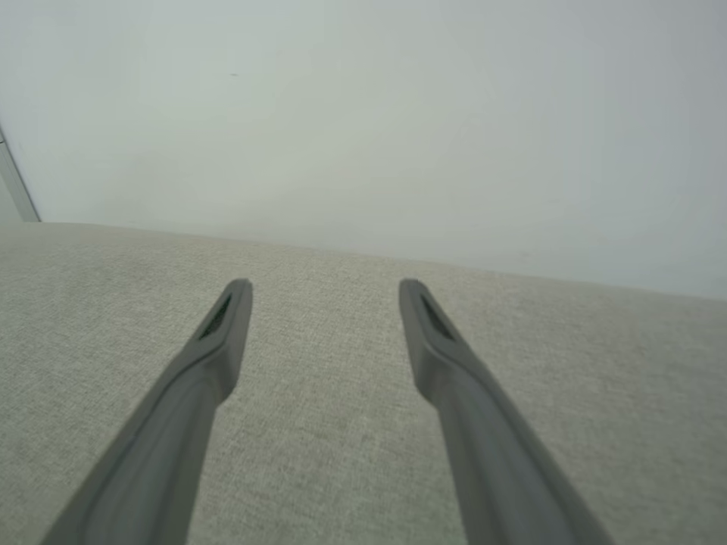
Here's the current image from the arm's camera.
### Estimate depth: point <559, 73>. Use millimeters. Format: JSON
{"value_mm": 373}

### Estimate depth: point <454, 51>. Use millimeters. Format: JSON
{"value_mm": 386}

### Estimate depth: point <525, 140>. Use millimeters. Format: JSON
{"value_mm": 408}

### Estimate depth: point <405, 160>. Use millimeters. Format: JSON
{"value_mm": 450}

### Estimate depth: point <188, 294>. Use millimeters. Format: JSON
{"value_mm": 262}

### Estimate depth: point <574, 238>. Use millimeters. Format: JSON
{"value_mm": 440}

